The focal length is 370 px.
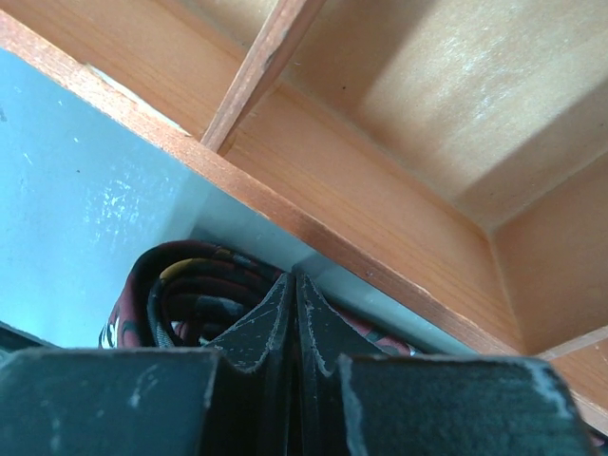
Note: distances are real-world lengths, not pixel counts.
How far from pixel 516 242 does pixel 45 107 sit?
15.7 cm

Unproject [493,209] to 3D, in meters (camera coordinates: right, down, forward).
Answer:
(0.057, -0.007, 0.112)

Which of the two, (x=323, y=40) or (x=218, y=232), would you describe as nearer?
(x=323, y=40)

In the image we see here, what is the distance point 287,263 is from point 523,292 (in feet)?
0.273

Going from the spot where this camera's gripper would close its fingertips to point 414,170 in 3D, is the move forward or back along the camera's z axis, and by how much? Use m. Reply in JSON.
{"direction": "back", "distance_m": 0.040}

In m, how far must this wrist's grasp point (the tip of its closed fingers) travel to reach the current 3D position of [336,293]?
0.019

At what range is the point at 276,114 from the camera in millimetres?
86

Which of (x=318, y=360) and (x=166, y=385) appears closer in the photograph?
(x=166, y=385)

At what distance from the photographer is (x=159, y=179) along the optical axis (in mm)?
135

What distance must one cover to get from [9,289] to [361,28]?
228 millimetres

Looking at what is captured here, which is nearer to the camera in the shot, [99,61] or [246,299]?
[99,61]

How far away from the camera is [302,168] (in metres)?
0.078

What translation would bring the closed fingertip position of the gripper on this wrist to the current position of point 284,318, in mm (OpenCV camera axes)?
(-1, 3, -51)

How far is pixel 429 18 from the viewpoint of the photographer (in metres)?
0.085

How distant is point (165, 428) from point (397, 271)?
0.055 m

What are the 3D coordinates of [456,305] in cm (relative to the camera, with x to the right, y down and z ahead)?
(3.3, 1.6, 8.0)

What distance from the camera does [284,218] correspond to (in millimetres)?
71

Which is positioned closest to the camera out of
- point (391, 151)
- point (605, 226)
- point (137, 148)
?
point (605, 226)

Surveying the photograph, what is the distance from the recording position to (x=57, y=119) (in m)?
0.127

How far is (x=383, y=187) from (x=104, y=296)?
163 millimetres

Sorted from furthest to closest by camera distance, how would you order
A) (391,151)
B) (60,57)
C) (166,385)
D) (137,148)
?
(137,148)
(391,151)
(60,57)
(166,385)

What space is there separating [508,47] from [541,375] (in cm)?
8.1

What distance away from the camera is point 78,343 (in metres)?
0.230

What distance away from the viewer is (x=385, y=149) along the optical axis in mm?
107

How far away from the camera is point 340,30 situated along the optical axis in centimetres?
9.0

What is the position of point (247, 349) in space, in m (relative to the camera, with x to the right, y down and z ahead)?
(-0.012, 0.024, 0.076)

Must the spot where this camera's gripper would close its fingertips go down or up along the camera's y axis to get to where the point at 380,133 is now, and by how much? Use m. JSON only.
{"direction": "up", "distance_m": 0.048}
